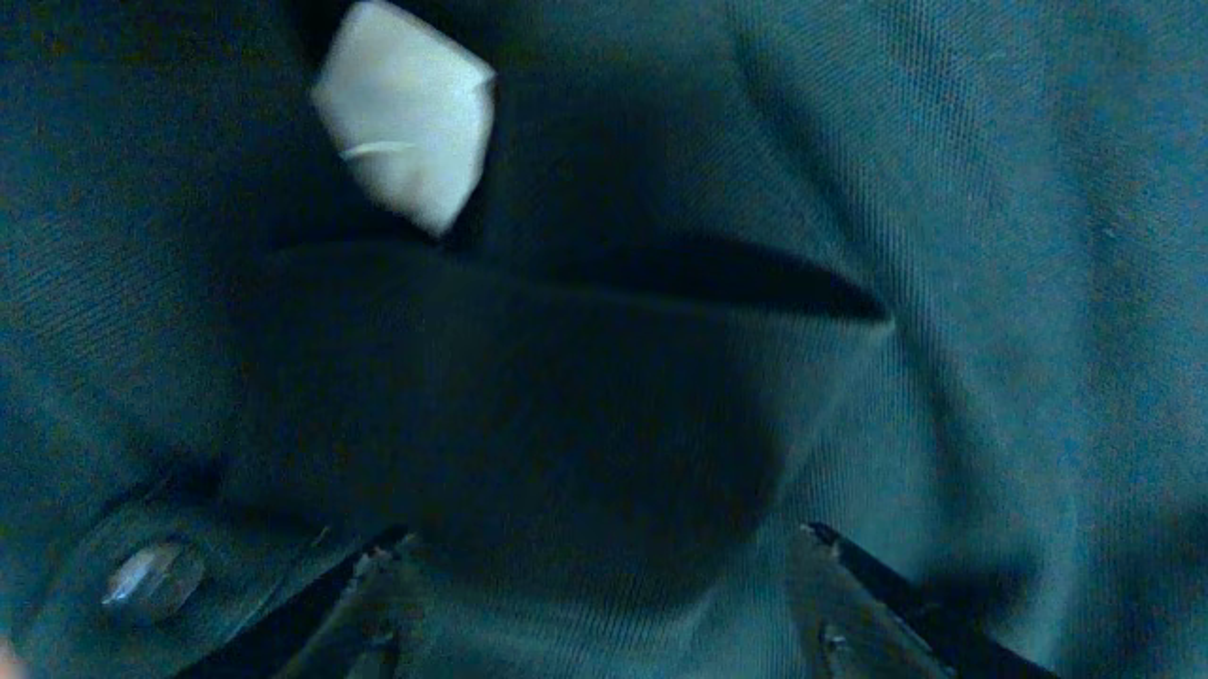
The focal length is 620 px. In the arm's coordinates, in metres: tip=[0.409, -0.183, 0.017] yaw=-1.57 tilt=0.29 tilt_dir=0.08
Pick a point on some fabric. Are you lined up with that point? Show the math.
Fabric: pixel (806, 295)
Spot straight below the gripper: (604, 513)
Error right in the picture ≈ 0.035 m
Error up in the picture ≈ 0.039 m
Picture right, in the arm's axes = (cos(yaw), sin(yaw)) = (cos(-1.57), sin(-1.57)) = (0.001, -1.000)
Picture up, in the arm's axes = (-sin(yaw), cos(yaw)) = (1.000, 0.001)
Move = error right × picture right + error up × picture up = 0.035 × (0.001, -1.000) + 0.039 × (1.000, 0.001) = (0.039, -0.035) m
Goal = tip + move = (0.409, -0.183) + (0.039, -0.035) = (0.448, -0.218) m
Distance to move = √(0.039² + (-0.035)²) = 0.052 m
Lined up (within 0.02 m)? 0.052 ≥ 0.02, so no
